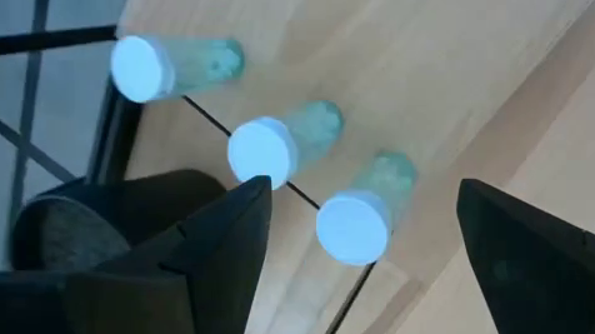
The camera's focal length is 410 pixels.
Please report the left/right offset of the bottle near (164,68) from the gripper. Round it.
left 0.07 meters
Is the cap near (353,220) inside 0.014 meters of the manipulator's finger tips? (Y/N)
N
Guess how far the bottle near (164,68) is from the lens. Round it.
0.16 meters
